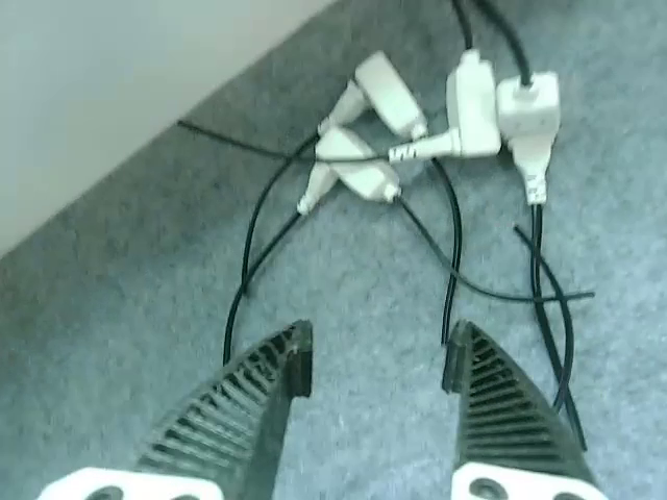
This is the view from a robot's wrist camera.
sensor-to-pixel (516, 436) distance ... 8.9 centimeters.
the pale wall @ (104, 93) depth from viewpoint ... 31.3 centimeters.
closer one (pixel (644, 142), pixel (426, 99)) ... Pixel (644, 142).
